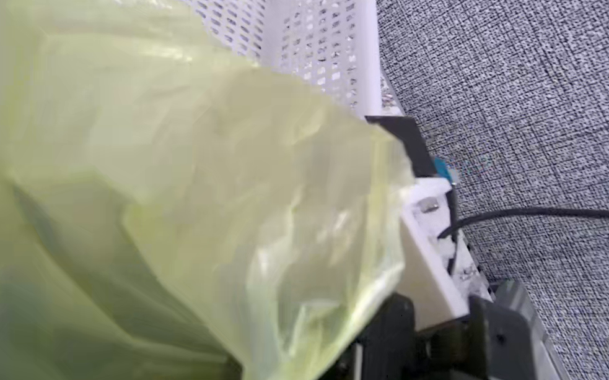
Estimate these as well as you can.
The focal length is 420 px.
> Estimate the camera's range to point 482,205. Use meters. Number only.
0.607
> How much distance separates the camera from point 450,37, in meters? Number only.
0.533
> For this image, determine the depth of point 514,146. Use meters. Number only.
0.551
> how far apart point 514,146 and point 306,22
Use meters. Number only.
0.319
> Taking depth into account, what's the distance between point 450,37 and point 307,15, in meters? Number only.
0.236
